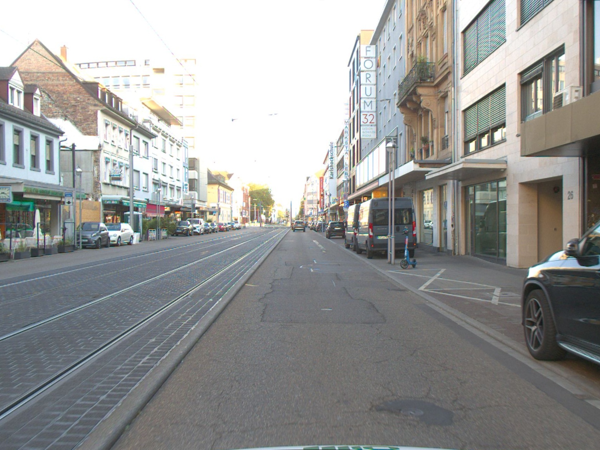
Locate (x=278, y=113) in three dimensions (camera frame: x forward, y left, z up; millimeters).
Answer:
(26226, 946, 4583)

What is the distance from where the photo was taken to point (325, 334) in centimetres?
829

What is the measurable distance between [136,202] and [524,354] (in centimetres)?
5114

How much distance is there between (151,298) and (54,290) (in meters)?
3.13

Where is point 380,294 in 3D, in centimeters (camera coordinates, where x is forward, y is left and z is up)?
(1315, -177, -145)

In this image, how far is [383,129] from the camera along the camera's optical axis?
157ft

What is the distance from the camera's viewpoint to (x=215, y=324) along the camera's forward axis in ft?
29.5

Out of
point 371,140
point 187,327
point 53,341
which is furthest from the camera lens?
point 371,140

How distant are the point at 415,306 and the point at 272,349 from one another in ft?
15.7

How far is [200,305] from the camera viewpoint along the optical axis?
34.4ft

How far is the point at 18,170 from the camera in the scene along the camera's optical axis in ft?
116

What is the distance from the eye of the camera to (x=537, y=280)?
22.5 feet

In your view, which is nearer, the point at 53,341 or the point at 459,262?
the point at 53,341

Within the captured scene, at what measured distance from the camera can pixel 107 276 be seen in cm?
1667

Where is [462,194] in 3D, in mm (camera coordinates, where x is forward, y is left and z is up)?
(25446, -6901, 1250)

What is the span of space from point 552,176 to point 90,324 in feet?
44.0

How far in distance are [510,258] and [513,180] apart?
245 cm

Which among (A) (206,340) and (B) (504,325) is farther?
(B) (504,325)

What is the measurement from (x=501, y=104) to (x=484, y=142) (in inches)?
105

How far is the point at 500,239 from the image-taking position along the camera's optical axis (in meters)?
21.5

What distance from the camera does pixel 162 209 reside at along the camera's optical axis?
217 feet

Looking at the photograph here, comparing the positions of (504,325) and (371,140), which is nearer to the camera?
(504,325)

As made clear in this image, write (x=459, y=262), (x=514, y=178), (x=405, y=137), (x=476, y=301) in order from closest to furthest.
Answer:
(x=476, y=301), (x=514, y=178), (x=459, y=262), (x=405, y=137)
